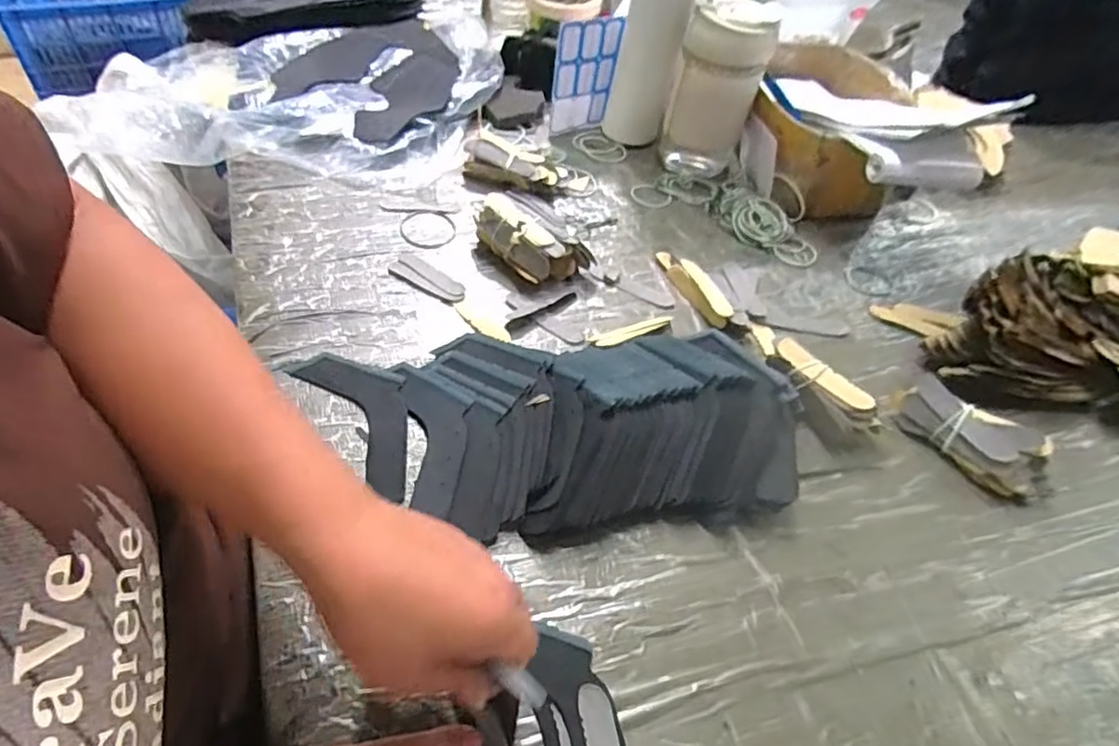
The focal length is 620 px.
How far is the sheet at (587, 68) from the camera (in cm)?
70.5
